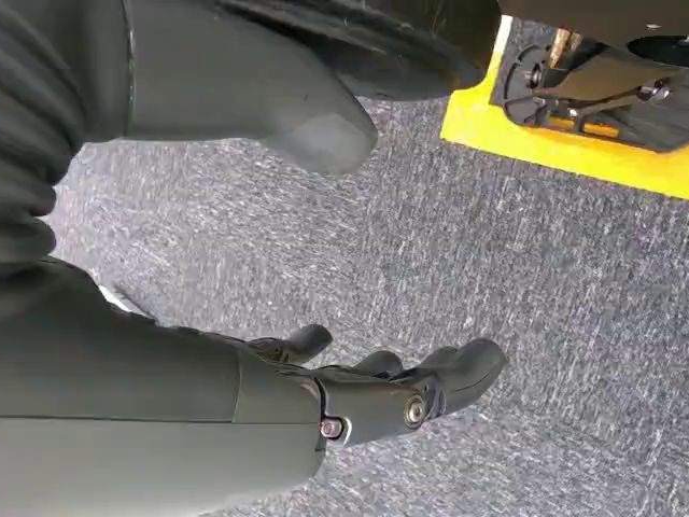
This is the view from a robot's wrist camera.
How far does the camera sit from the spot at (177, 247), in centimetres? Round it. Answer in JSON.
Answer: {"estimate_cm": 103}
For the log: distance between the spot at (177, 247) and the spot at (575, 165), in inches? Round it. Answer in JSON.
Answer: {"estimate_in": 32}
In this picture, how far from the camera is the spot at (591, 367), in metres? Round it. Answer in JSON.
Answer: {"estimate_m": 0.53}
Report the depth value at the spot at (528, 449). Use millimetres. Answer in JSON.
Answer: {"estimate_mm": 584}
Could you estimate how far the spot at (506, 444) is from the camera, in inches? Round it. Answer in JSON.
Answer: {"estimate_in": 24}
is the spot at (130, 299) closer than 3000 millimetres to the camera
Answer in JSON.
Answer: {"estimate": true}
